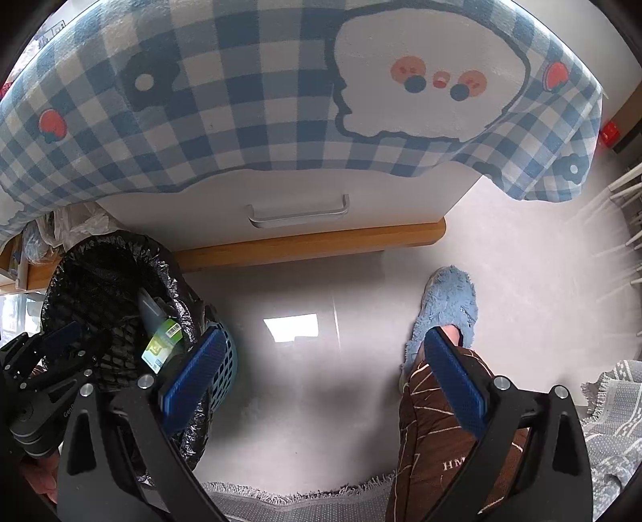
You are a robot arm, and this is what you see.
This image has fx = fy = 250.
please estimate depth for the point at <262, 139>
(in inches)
~4.4 inches.
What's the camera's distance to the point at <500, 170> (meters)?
~0.151 meters.
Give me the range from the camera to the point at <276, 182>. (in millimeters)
~205 millimeters.
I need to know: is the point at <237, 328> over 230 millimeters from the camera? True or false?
True.
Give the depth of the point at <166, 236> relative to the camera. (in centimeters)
~24.6 centimeters.
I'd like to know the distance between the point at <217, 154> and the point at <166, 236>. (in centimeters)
~18.9 centimeters.
